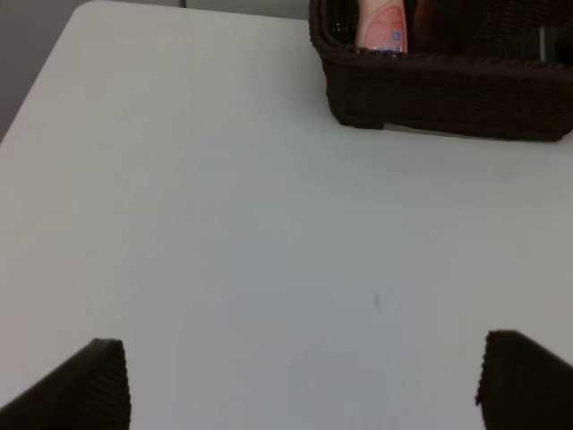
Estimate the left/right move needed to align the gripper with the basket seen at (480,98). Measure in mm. right: 170 mm
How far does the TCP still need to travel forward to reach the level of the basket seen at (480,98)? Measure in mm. 396 mm
